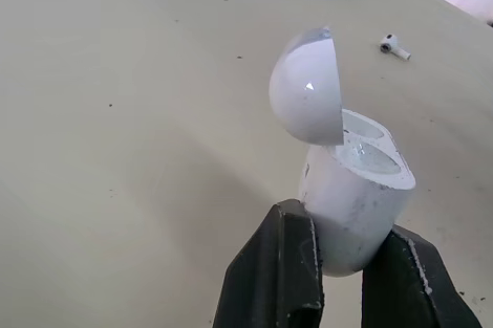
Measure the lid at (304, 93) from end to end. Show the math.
Physical span ≈ 1.9 cm
Endpoints: (298, 35), (310, 143)
Span in the image = √((310 - 298)² + (143 - 35)²) = 109 px
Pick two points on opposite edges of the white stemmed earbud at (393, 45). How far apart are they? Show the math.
Physical span ≈ 2.5 cm
Endpoints: (380, 40), (406, 50)
Span in the image = √((406 - 380)² + (50 - 40)²) = 28 px
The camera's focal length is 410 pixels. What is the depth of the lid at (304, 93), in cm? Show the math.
Distance from the camera = focal length × physical span / span in the image = 410 × 1.9 / 109 = 7.1 cm
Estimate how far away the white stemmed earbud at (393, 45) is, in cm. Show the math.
Distance from the camera = focal length × physical span / span in the image = 410 × 2.5 / 28 = 36.6 cm
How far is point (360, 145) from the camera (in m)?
0.085
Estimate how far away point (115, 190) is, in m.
0.148
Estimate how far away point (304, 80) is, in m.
0.069
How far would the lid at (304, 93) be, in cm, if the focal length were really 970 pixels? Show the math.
Distance from the camera = focal length × physical span / span in the image = 970 × 1.9 / 109 = 16.9 cm
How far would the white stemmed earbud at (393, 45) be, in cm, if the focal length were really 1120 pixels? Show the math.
Distance from the camera = focal length × physical span / span in the image = 1120 × 2.5 / 28 = 100.0 cm
